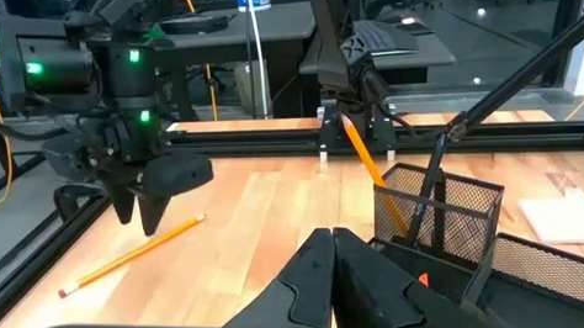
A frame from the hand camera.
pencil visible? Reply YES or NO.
YES
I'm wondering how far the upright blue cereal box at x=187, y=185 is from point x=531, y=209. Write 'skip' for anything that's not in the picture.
skip
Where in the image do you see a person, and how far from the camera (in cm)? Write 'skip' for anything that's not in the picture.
skip
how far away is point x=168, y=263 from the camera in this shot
45.6 cm
